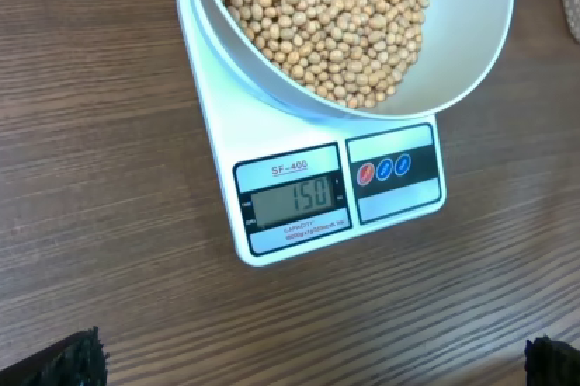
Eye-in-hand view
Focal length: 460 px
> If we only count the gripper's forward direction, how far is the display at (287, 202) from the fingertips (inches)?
6.7 inches.
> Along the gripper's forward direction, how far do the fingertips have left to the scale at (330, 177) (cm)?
18.7 centimeters.
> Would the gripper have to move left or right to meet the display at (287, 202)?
Left.
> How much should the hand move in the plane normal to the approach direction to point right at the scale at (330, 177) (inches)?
Right 0.1 inches, then down 1.5 inches.
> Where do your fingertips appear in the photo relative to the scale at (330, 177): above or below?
Below.
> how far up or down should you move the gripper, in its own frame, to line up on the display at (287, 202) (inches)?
Down 1.9 inches.
